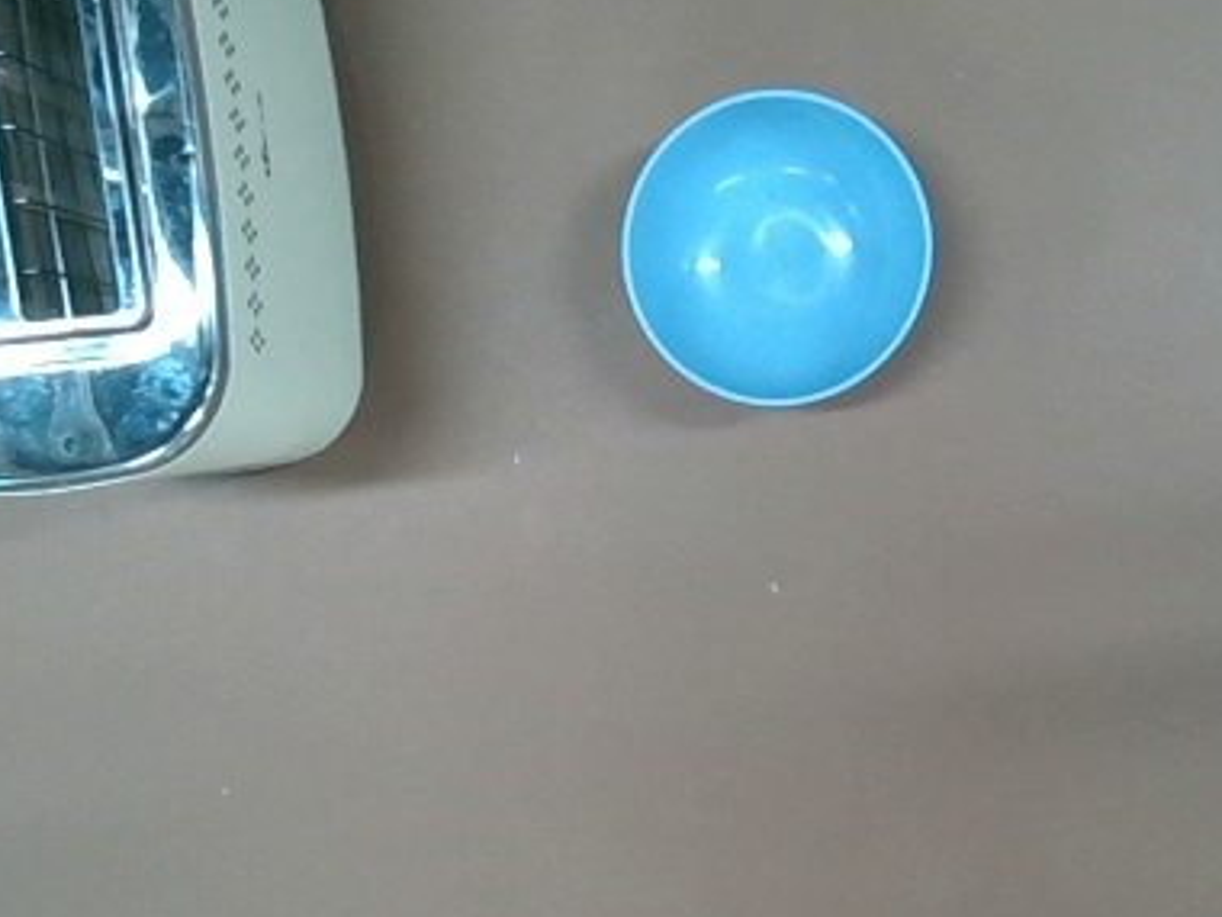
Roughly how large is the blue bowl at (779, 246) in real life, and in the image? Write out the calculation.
Real span ≈ 14.0 cm
Edges: (778, 91), (778, 407)
Span in pixels = 407 - 91 = 316 px
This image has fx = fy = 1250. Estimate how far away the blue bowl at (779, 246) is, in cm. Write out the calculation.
Distance = focal length * real span / span in pixels = 1250 * 14.0 / 316 = 55.4 cm
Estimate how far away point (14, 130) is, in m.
0.451
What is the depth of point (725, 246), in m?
0.582
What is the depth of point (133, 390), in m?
0.440
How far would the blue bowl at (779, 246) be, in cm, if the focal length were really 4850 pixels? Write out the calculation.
Distance = focal length * real span / span in pixels = 4850 * 14.0 / 316 = 214.9 cm
